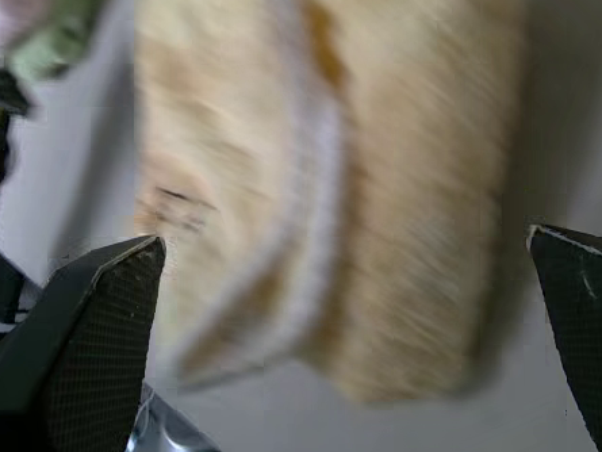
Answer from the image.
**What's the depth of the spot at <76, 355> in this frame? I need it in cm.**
Seen from the camera, the spot at <76, 355> lies at a depth of 6.4 cm.

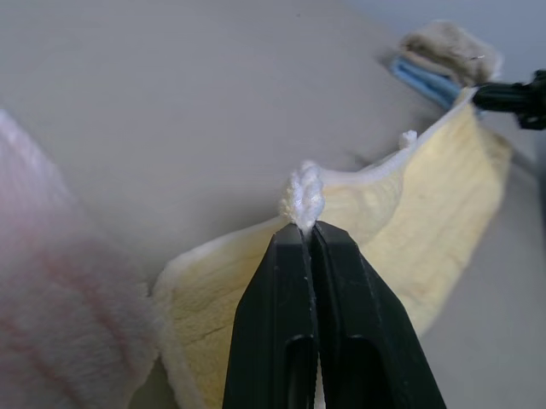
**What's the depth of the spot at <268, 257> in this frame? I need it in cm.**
Seen from the camera, the spot at <268, 257> lies at a depth of 7.5 cm.

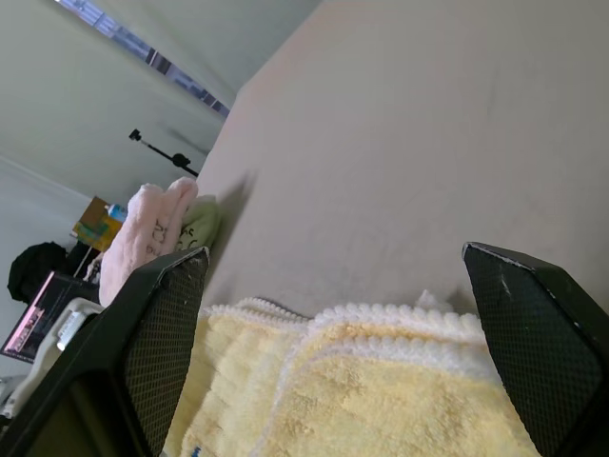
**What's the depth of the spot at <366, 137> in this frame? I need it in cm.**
Seen from the camera, the spot at <366, 137> lies at a depth of 26.9 cm.

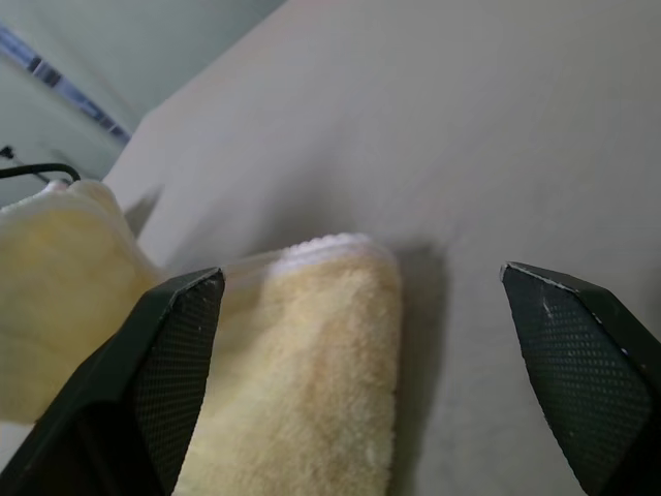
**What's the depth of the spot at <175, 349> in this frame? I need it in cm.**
Seen from the camera, the spot at <175, 349> lies at a depth of 7.2 cm.

